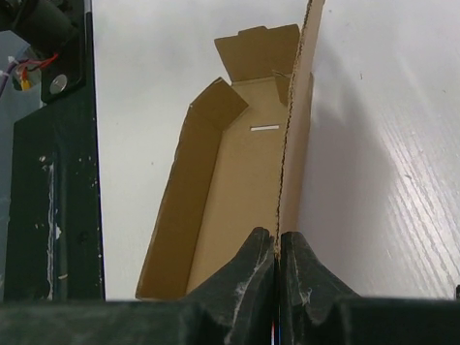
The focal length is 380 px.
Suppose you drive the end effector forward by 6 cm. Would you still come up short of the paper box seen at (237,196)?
yes

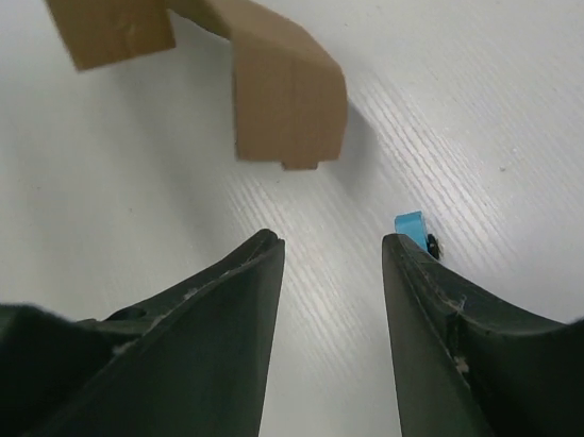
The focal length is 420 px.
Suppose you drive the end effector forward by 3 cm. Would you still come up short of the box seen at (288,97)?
yes

